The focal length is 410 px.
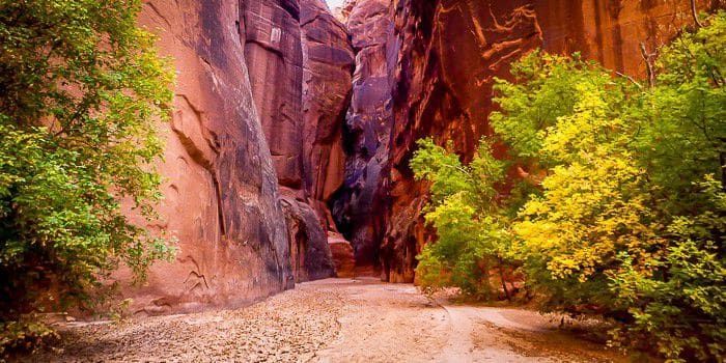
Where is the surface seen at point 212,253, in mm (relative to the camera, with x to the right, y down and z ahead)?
(-5000, 2388, 13484)

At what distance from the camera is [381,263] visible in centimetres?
4488

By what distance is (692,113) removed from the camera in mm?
6082

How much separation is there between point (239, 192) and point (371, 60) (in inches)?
2221

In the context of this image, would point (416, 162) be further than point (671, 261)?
Yes

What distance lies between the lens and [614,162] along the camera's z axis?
22.6 feet

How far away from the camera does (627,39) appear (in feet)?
62.1

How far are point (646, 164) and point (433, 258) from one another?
32.9 feet

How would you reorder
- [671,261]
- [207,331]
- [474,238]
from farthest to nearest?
1. [474,238]
2. [207,331]
3. [671,261]

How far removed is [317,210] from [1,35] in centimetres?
4916

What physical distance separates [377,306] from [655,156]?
422 inches

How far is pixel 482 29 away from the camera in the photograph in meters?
24.9

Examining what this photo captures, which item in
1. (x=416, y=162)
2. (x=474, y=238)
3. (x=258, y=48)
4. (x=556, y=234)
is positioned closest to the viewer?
(x=556, y=234)

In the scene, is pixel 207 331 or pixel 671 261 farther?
pixel 207 331

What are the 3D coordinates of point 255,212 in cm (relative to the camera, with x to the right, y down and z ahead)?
(-484, 138, 1834)

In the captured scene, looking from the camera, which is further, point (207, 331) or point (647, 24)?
point (647, 24)

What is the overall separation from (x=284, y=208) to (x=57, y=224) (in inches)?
1130

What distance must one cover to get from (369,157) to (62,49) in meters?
58.7

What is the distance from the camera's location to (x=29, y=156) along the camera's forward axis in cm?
538

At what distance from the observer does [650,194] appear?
22.5ft

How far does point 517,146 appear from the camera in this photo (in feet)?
44.7

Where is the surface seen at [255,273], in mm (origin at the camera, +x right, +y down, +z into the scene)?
(-4603, 3936, 17453)

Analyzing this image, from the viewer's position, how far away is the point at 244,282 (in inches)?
627
